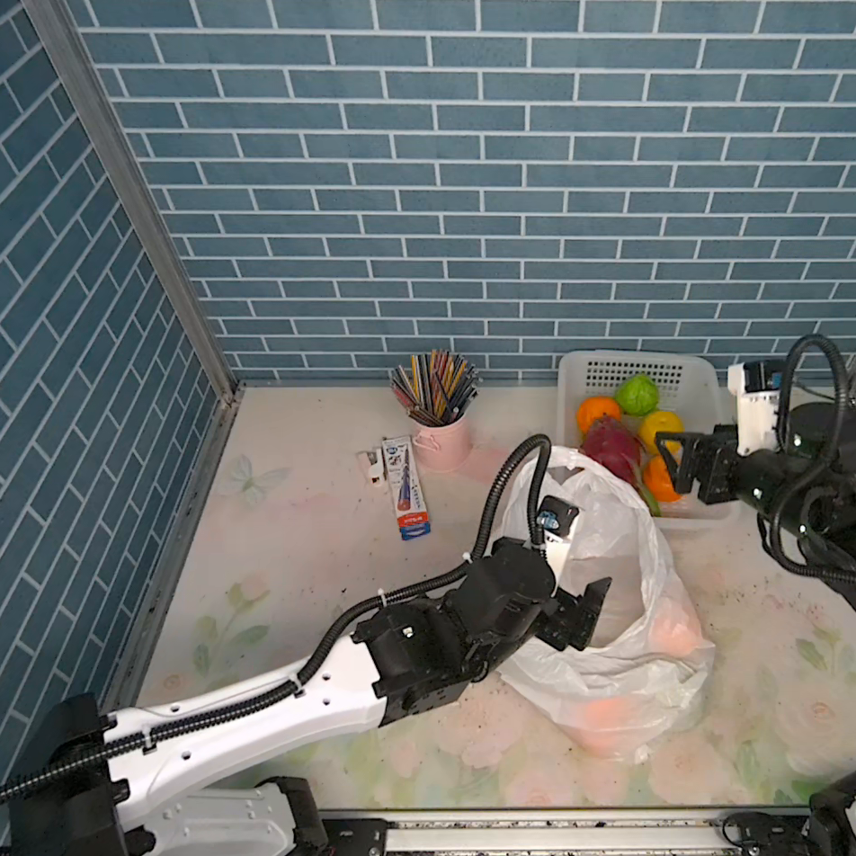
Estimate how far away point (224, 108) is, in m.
0.875
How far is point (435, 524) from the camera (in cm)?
104.4
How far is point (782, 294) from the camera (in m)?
1.118
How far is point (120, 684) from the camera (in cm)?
92.8
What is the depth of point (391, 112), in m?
0.885
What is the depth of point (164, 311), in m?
1.069
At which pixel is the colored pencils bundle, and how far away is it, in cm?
(434, 387), 105.5 cm
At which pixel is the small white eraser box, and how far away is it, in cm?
(372, 469), 108.4 cm
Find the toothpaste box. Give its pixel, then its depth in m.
(405, 480), 1.079 m
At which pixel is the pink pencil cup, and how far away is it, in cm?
(444, 448), 105.0 cm
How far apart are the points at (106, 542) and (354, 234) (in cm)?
57.1
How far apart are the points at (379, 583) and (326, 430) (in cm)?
32.6
